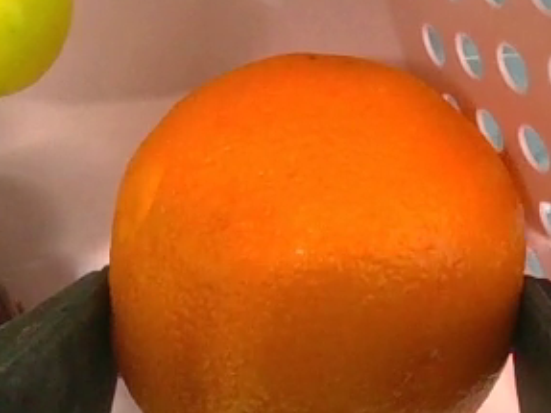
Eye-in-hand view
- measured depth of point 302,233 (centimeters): 12.0
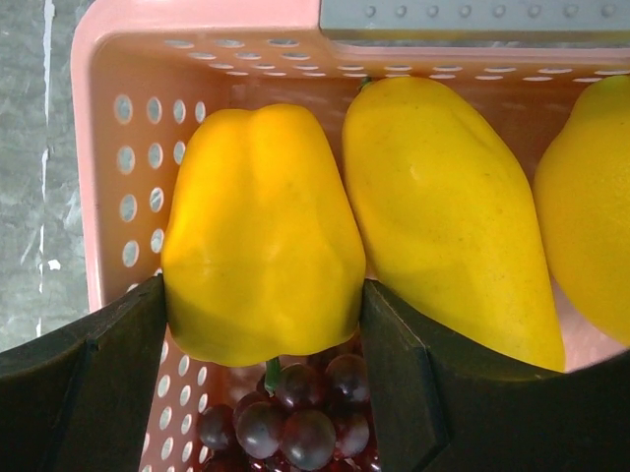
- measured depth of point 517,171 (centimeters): 13.4
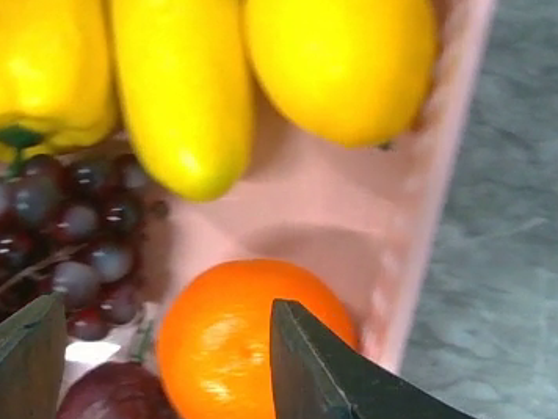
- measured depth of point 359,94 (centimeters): 23.9
